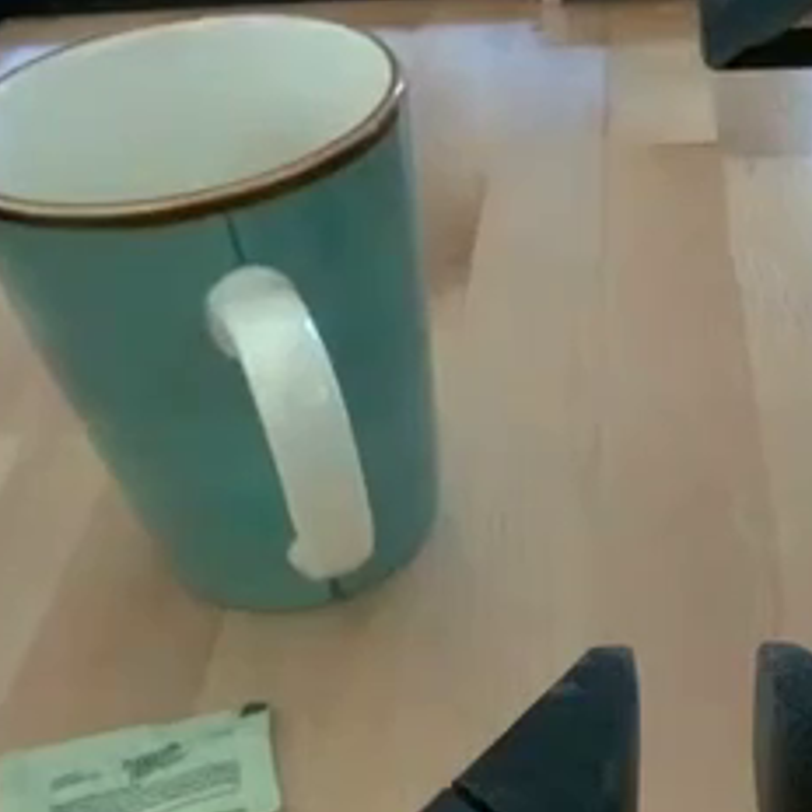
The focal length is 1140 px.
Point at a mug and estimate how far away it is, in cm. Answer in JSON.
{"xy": [180, 159], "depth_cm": 23.6}
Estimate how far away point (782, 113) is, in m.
0.481
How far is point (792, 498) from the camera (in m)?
0.307
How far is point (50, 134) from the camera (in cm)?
23.3
